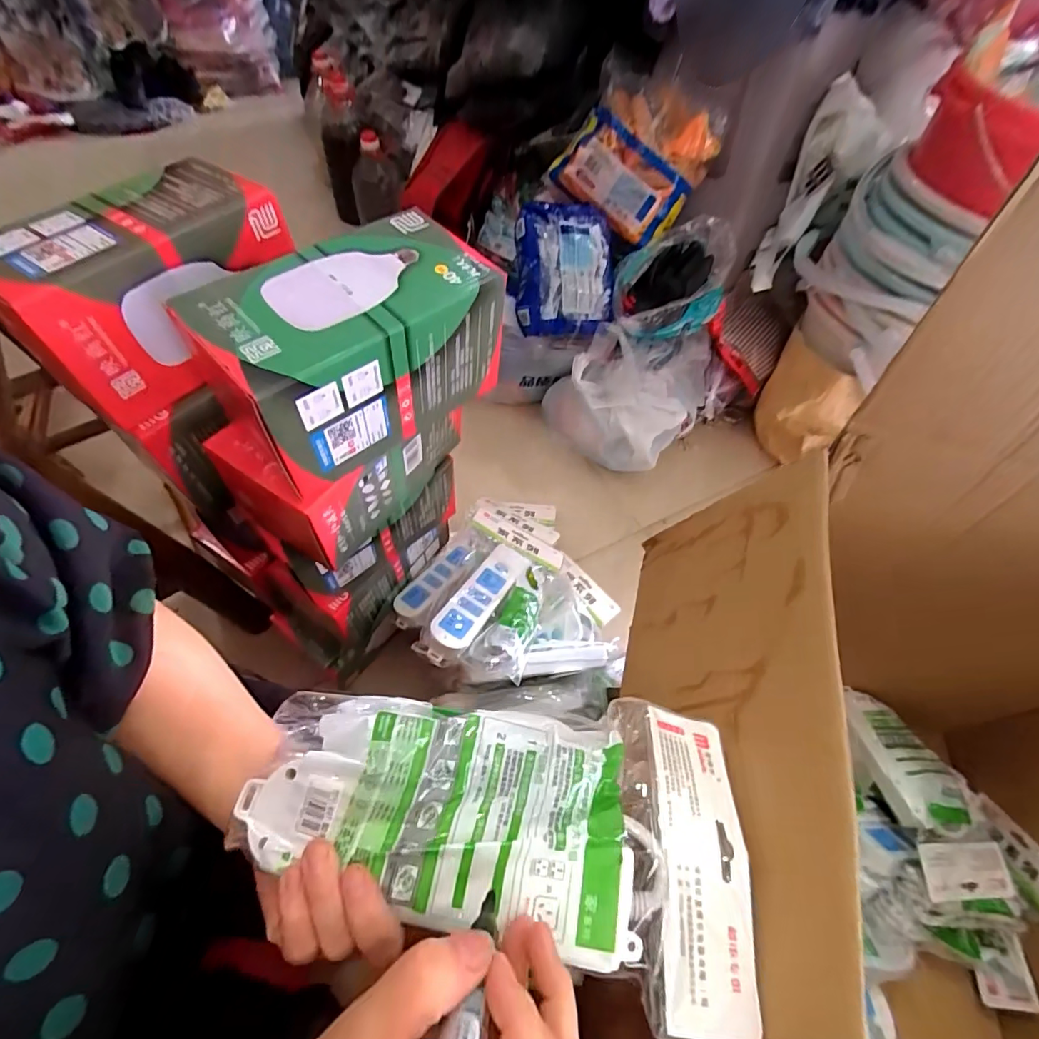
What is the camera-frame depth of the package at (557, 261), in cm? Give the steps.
Edges: (562, 202), (562, 337)
Actual size across the line of sight: about 25.6 cm
Apparent size = 337 - 202 = 135 px
Focal length: about 500 px
Distance from the camera = focal length * actual size / apparent size = 500 * 25.6 / 135 = 94.8 cm
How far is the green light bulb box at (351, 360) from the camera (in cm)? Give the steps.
Edges: (225, 408), (495, 266)
Actual size across the line of sight: about 25.5 cm
Apparent size = sqrt((495 - 225)^2 + (408 - 266)^2) = 305 px
Distance from the camera = focal length * actual size / apparent size = 500 * 25.5 / 305 = 41.8 cm
